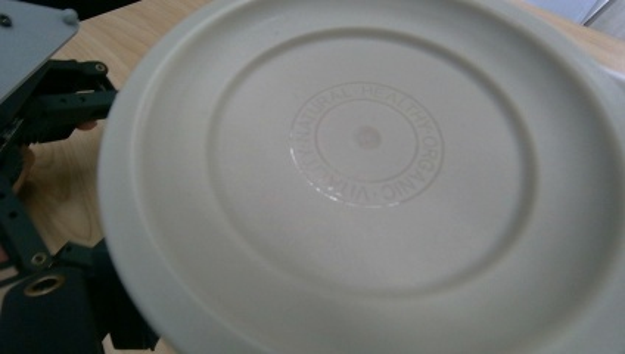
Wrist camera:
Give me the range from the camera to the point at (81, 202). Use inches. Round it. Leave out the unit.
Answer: 8
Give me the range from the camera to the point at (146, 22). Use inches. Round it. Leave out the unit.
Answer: 14
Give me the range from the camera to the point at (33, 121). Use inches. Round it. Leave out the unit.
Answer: 7
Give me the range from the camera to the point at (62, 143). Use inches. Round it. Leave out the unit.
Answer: 10
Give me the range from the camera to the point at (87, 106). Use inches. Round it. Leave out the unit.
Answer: 7
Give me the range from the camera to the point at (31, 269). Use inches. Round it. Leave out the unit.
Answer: 5
